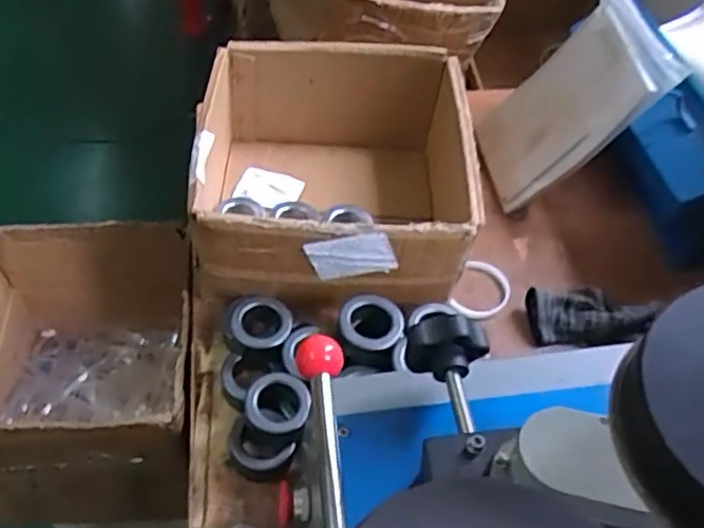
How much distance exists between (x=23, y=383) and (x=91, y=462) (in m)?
0.251

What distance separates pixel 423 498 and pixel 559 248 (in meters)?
0.688

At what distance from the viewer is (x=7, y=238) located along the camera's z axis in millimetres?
863

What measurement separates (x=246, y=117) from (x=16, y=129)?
56.53 inches

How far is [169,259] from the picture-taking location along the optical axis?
36.93 inches

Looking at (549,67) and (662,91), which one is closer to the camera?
(662,91)

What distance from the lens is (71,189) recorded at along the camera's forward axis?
1949 mm

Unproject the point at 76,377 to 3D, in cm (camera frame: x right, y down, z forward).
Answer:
(-41.0, 16.9, 94.7)

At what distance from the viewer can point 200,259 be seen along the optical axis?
2.434 feet

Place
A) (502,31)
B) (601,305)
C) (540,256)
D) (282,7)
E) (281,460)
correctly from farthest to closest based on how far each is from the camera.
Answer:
(502,31), (282,7), (540,256), (601,305), (281,460)

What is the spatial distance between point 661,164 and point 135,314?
2.543 feet

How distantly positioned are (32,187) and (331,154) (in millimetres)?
1358

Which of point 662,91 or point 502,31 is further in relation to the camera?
point 502,31

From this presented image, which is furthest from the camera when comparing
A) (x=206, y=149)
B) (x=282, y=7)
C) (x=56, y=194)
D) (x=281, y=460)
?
(x=56, y=194)

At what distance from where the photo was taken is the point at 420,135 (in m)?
0.946

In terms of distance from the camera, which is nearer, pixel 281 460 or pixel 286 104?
pixel 281 460

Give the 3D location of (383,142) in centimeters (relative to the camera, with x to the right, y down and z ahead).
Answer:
(4.5, -18.1, 98.1)

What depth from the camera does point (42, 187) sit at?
6.398 ft

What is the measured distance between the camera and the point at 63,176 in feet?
6.483

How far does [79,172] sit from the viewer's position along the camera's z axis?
198.2cm

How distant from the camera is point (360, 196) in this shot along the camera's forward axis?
1.018 metres

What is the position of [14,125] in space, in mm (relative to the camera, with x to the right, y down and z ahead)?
(-1102, -453, 2035)

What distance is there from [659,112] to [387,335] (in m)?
0.448
